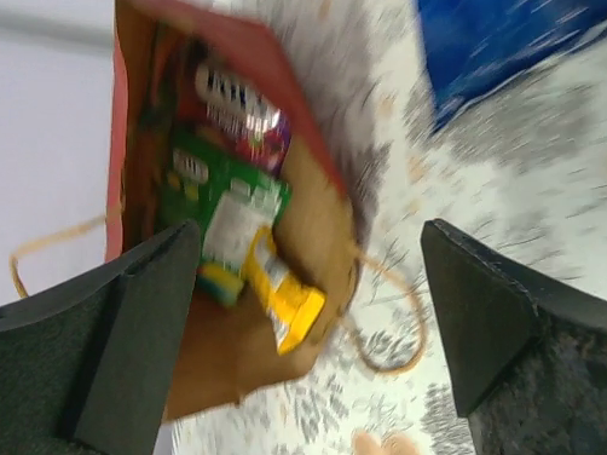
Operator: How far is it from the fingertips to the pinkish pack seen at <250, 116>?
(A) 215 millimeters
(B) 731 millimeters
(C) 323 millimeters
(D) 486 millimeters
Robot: (C)
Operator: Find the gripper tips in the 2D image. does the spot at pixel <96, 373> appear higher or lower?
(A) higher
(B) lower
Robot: (B)
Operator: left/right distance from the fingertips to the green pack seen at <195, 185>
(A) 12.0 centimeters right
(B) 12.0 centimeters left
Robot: (B)
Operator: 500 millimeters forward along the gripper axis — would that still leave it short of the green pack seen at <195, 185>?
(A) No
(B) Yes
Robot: (A)
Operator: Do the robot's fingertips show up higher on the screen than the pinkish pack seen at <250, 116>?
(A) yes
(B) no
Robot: (B)
